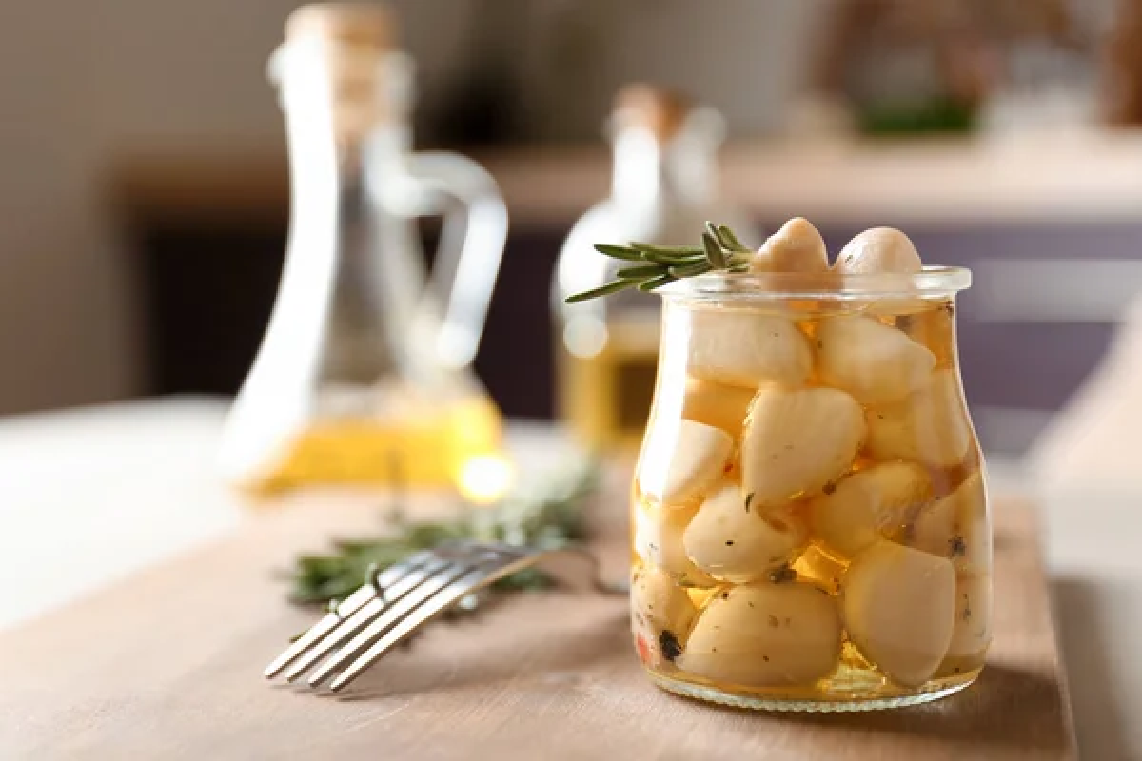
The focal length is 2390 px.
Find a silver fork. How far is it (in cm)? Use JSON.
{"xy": [404, 605], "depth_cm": 50.1}
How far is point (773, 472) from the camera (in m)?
0.45
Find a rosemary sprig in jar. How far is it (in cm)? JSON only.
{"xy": [670, 261], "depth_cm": 47.5}
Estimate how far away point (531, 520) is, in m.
0.65
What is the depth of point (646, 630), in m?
0.47
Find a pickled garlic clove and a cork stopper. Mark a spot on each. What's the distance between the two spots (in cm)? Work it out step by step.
Pickled garlic clove: pixel (766, 636), depth ≈ 44.7 cm
Cork stopper: pixel (651, 109), depth ≈ 78.5 cm
Offset across the image ≈ 13.7 cm
Depth offset = 78.5 - 44.7 = 33.8 cm
Distance = √(offset across the image² + depth offset²) = √(13.7² + 33.8²) = 36.5 cm
